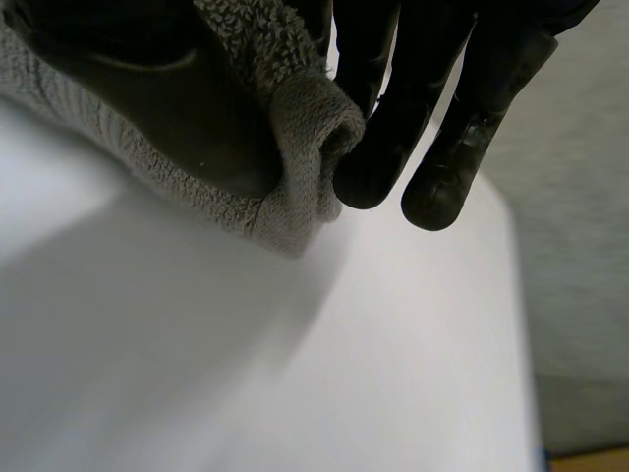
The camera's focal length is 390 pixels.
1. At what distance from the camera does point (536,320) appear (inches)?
27.2 in
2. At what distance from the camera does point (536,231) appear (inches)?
24.1 in
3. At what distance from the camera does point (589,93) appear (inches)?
19.6 in
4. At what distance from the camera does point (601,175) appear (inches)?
21.2 in
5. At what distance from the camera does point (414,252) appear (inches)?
12.0 in
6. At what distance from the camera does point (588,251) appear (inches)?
23.5 in
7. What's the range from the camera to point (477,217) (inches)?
17.7 in
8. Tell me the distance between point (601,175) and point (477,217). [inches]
9.5 in
